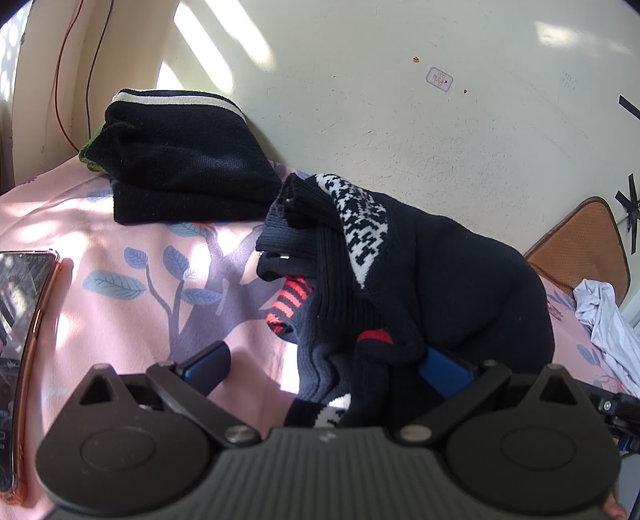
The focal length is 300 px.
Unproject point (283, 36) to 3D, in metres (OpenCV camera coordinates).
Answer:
(-0.058, -0.315, 0.298)

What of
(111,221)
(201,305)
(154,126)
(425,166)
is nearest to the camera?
(201,305)

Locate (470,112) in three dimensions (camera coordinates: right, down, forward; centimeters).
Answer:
(20.1, -22.8, 33.8)

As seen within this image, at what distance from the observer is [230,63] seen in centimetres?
32.2

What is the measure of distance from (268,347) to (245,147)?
9.02 inches

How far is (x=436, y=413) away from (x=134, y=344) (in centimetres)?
14.8

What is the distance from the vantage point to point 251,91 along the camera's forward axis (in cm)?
34.8

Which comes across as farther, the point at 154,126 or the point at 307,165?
the point at 307,165

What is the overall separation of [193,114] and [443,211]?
37.7cm

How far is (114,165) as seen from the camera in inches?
7.57

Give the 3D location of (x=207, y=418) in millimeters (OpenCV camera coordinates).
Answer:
(-30, 36, 65)

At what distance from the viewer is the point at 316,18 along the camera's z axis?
0.281 metres

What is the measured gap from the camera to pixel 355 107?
355 millimetres

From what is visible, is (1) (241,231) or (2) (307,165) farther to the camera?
(2) (307,165)

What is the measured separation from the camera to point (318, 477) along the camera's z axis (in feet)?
0.157

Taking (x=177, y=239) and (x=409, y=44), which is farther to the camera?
(x=409, y=44)

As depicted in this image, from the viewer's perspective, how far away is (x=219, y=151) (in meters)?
0.278

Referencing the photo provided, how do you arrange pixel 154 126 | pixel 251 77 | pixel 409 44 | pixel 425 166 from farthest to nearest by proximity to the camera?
1. pixel 425 166
2. pixel 251 77
3. pixel 409 44
4. pixel 154 126

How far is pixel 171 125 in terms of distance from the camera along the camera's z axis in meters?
0.263

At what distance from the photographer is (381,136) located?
377 mm

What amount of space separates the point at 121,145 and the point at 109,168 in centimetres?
2.5

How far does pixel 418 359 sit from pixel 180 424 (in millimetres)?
96

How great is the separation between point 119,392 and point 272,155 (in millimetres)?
397
